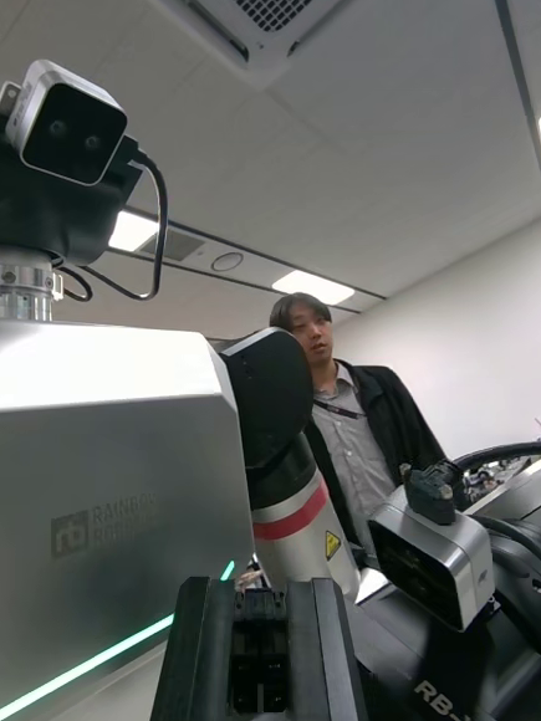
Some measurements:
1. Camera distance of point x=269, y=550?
About 432 millimetres
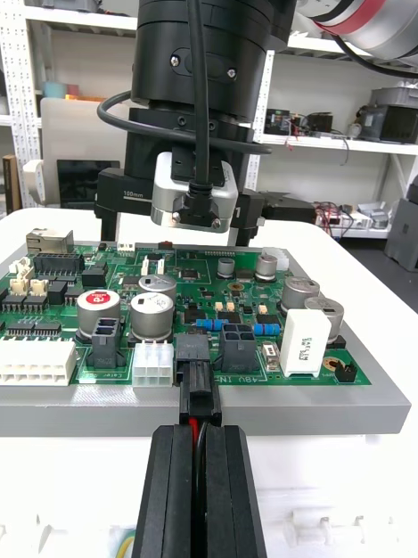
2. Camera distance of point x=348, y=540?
About 145 millimetres
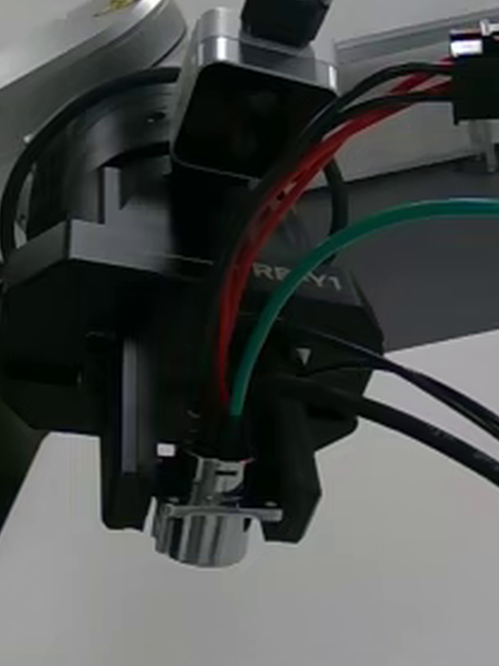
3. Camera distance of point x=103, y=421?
About 284 millimetres
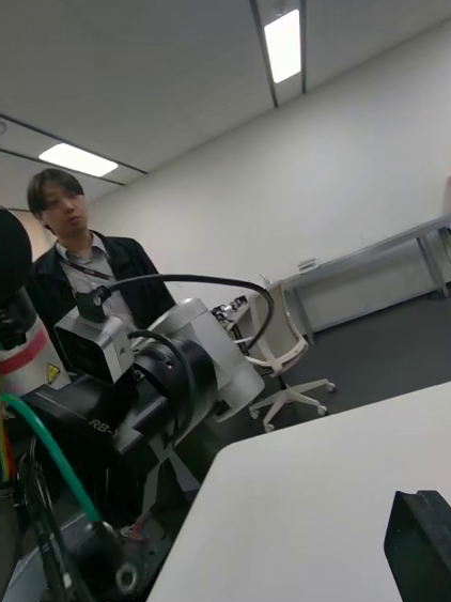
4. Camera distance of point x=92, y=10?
About 2371 millimetres
